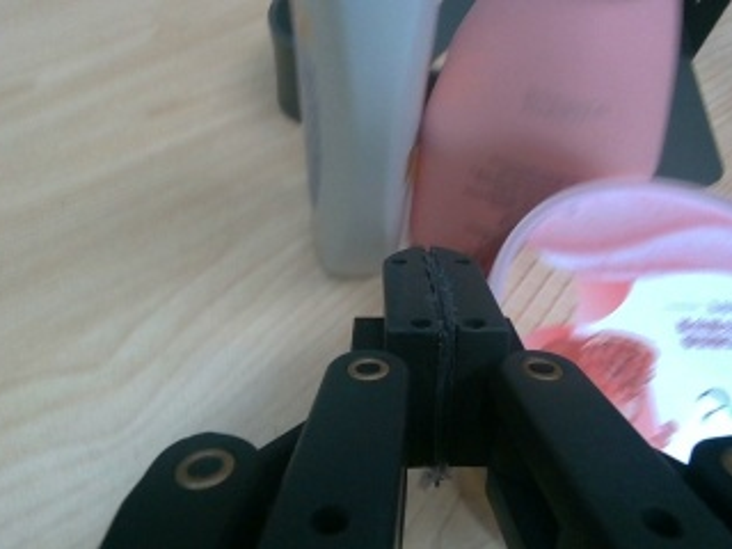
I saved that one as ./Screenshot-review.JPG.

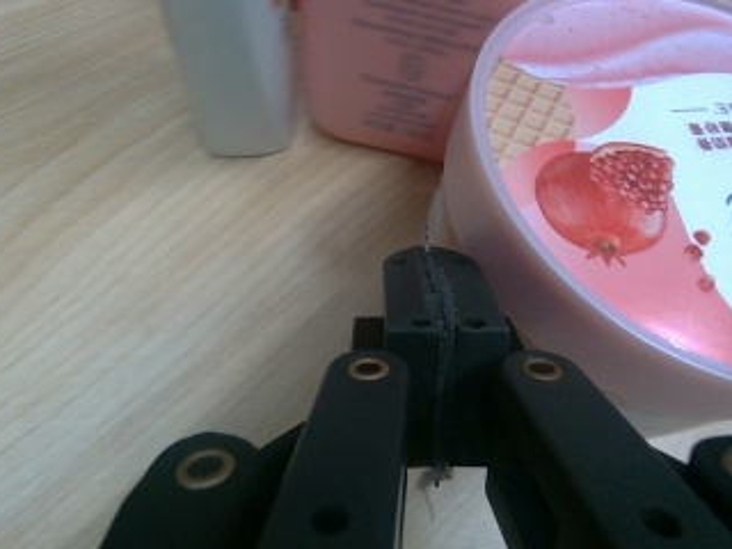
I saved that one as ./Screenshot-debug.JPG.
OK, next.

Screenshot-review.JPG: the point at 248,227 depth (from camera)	207 millimetres.
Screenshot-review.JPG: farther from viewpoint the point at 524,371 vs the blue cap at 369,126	The blue cap at 369,126.
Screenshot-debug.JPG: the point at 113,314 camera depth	140 millimetres.
